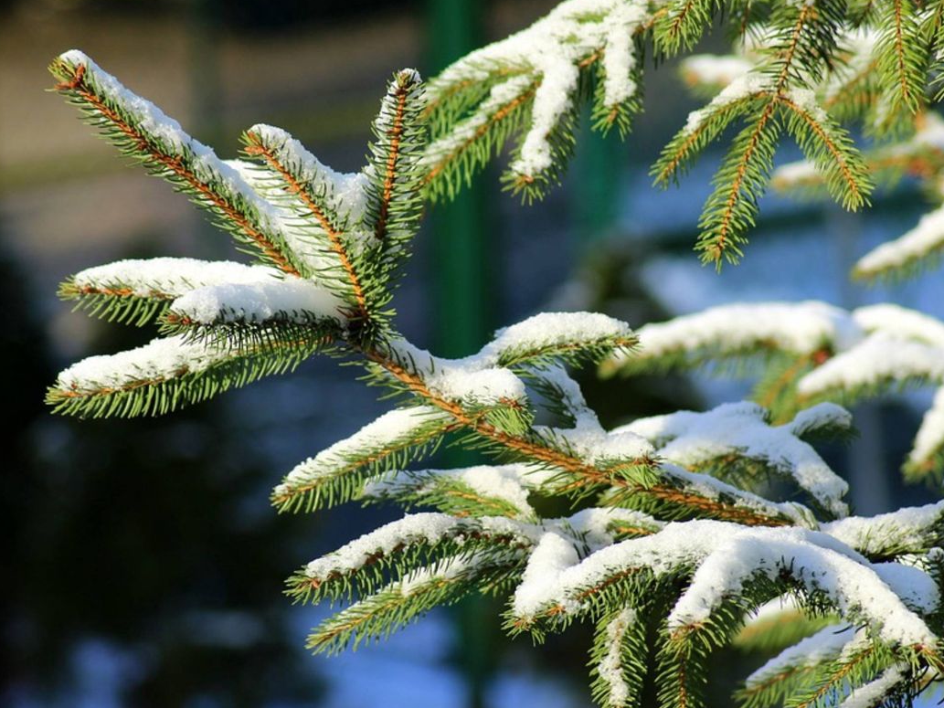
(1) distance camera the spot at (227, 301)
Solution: 78.9 cm
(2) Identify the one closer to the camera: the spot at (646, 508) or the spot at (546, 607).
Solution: The spot at (546, 607)
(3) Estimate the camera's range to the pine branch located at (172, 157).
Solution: 80.9 cm
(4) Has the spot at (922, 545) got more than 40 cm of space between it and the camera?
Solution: Yes
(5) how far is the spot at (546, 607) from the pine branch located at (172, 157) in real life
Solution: 24.7 cm
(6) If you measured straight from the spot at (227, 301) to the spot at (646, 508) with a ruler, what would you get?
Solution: 26.6 cm
